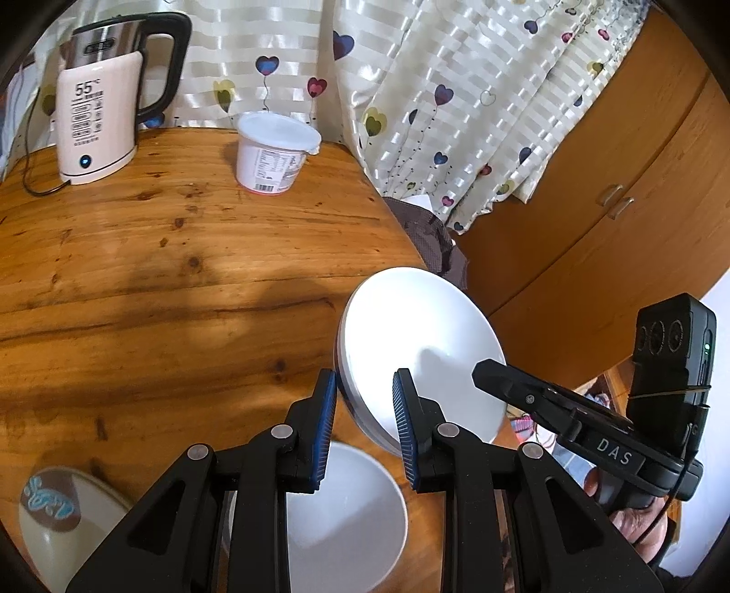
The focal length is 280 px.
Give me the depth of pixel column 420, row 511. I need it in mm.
208mm.
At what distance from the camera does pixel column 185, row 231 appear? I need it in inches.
10.3in.
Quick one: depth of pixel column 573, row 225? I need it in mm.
671mm.
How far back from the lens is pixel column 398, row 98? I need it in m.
0.493m.
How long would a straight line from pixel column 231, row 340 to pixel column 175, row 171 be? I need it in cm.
28.0cm.
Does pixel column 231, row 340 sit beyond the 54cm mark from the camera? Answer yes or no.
No.
